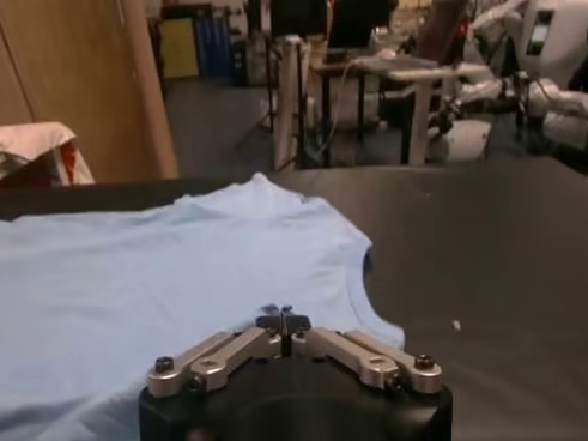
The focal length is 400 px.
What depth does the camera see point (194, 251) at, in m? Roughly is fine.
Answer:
Roughly 0.48 m.
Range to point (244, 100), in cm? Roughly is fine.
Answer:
Roughly 528 cm.
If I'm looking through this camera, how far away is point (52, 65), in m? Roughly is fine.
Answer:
Roughly 1.66 m.
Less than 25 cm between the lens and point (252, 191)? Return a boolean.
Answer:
False
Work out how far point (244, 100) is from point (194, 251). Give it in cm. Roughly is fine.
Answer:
Roughly 510 cm.
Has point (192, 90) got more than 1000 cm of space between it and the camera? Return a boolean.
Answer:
False
